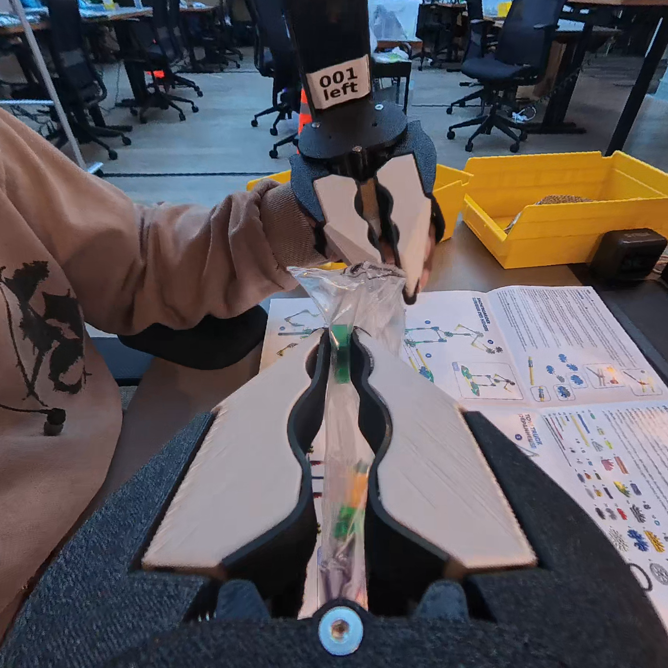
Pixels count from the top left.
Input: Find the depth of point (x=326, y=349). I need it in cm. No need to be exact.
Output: 12cm.
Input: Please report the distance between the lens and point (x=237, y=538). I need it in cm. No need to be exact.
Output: 6cm.
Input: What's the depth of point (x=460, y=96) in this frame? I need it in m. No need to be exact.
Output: 5.01m.
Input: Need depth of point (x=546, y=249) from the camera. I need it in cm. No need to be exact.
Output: 60cm.
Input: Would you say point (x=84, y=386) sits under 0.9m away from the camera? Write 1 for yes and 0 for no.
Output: 1
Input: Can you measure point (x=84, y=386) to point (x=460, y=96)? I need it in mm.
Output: 5694mm.
